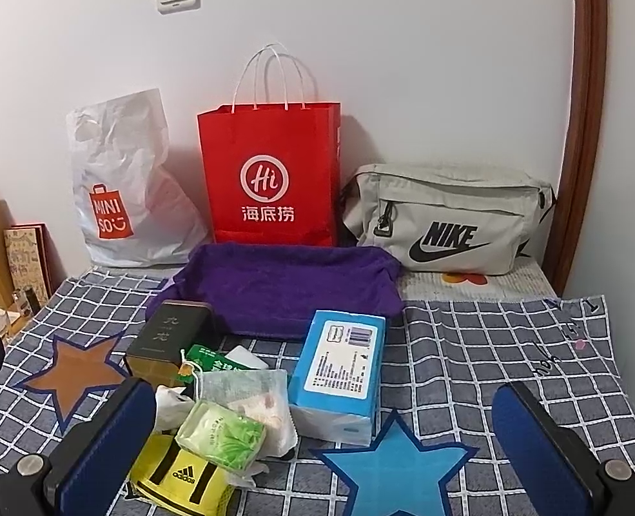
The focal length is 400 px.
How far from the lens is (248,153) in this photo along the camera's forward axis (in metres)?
0.655

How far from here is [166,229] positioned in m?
0.679

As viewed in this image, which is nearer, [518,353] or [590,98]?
[518,353]

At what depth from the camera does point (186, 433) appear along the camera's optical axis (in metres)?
0.343

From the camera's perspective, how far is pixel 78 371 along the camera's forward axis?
467mm

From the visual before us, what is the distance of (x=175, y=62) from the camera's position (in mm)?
694

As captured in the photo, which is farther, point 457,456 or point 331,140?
point 331,140

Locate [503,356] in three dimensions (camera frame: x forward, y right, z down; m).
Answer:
(0.490, 0.255, 0.134)

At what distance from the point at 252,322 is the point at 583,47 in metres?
0.788

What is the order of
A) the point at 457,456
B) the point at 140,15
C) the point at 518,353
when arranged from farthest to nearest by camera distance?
the point at 140,15, the point at 518,353, the point at 457,456

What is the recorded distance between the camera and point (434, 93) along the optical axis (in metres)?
0.690

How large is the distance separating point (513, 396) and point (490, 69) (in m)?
0.745

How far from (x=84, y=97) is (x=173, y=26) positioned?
26.9 centimetres

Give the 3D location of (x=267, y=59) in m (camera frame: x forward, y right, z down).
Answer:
(0.686, -0.095, -0.378)

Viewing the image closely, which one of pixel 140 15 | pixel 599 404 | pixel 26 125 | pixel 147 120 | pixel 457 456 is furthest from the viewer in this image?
pixel 26 125

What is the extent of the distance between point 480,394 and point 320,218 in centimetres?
40.1

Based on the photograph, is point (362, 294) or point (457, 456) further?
point (362, 294)

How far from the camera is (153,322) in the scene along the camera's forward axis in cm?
48.0

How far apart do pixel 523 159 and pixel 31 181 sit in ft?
3.904

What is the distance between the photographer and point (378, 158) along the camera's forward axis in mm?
762

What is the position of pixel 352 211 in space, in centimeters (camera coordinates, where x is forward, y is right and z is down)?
(71.6, 6.3, -8.5)

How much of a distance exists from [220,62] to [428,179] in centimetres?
45.3

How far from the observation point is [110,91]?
72.6 cm
